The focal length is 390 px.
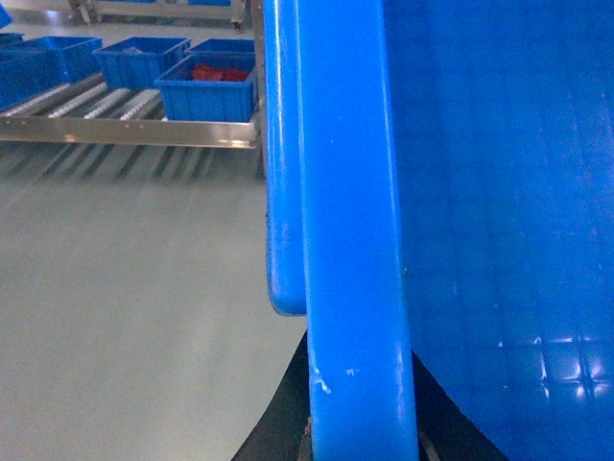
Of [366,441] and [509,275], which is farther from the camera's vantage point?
[509,275]

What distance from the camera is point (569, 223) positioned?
0.23 metres

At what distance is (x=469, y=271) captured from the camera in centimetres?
21.9

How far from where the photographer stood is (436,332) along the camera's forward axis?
0.690 feet

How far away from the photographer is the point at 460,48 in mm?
241

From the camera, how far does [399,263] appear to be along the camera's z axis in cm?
6.4

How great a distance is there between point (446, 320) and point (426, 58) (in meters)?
0.16

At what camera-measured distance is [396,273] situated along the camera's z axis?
0.210ft

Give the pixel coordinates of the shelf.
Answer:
(125, 131)

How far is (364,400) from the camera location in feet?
0.20

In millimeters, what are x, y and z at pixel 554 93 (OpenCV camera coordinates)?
(147, -91, 239)

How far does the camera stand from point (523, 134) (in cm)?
23.2

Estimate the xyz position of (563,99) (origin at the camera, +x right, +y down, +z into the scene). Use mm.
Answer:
(154, -87, 239)

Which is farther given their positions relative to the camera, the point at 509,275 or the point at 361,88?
the point at 509,275

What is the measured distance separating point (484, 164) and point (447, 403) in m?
0.19

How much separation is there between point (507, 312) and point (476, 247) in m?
0.04

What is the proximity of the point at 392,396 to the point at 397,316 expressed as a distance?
0.01m
